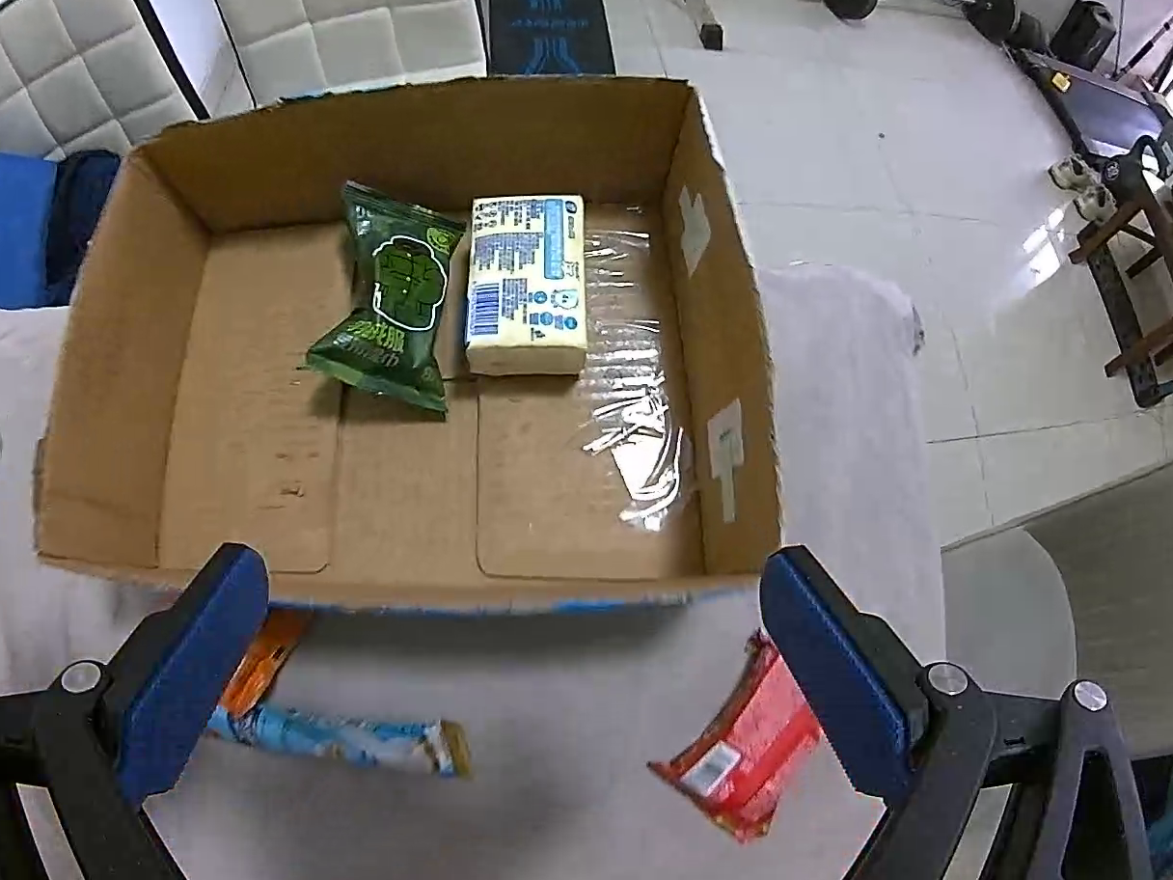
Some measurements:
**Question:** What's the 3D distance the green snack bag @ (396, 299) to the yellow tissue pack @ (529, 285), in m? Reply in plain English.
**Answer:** A string stretched from the green snack bag @ (396, 299) to the yellow tissue pack @ (529, 285) would measure 0.074 metres.

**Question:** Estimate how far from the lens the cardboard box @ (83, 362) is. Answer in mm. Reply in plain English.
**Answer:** From where the picture was taken, the cardboard box @ (83, 362) is about 271 millimetres away.

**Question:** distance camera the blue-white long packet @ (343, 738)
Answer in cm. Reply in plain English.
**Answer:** Looking through the camera, the blue-white long packet @ (343, 738) is about 27.2 centimetres away.

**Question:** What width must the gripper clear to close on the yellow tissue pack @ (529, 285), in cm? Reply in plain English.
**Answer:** Measured across, the yellow tissue pack @ (529, 285) comes to 6.5 centimetres.

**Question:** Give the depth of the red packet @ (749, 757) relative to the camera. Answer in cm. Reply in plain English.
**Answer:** The red packet @ (749, 757) sits 26.1 centimetres from the camera.

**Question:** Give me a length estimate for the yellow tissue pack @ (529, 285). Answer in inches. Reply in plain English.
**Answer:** In the real world, the longest dimension of the yellow tissue pack @ (529, 285) is about 4.1 inches.

